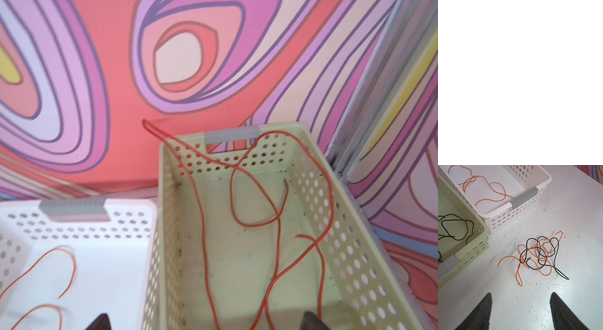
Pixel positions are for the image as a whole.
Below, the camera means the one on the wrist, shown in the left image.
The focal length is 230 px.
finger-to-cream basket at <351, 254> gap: 9.0 inches
